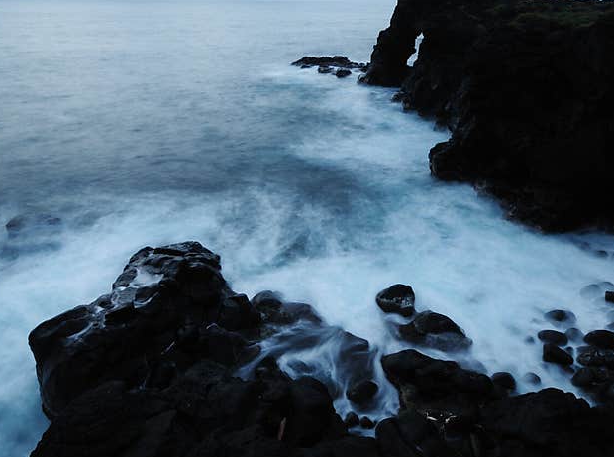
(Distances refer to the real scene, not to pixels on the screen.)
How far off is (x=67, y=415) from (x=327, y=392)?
365 cm

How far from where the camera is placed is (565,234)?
13386 millimetres

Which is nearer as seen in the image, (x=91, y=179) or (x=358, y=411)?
(x=358, y=411)

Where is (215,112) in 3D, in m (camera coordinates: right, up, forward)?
(-5.68, 7.26, 29.88)

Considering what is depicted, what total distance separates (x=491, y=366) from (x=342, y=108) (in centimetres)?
2396

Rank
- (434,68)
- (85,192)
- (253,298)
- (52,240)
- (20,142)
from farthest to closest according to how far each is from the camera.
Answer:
(434,68)
(20,142)
(85,192)
(52,240)
(253,298)

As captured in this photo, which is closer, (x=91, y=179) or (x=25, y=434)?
(x=25, y=434)

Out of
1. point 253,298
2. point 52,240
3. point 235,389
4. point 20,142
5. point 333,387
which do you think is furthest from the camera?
point 20,142

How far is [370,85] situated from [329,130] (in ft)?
40.0

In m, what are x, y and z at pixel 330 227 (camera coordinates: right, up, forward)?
(0.75, 0.05, 15.04)

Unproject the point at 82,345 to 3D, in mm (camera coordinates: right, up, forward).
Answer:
(-3790, -1970, 8382)

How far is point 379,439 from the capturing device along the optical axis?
21.8ft

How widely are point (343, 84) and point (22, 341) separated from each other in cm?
3154

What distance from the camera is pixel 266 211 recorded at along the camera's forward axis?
16.3 m

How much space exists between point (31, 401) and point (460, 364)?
25.8 ft

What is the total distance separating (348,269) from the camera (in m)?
12.6

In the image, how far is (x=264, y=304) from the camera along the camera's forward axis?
1097cm

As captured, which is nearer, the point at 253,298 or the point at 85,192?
the point at 253,298

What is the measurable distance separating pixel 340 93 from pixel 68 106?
58.8ft

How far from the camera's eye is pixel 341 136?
2514cm

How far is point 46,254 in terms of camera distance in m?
13.7

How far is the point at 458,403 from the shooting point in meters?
7.79

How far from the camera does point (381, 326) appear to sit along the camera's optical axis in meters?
10.3
